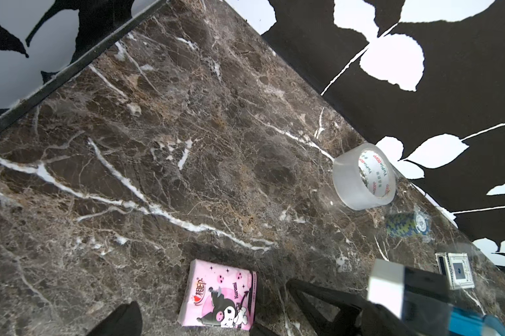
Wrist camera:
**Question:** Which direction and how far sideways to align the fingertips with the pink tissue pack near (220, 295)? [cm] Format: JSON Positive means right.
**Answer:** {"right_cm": -3.4}

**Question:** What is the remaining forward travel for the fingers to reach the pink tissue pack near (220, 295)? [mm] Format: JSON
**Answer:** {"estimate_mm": 84}

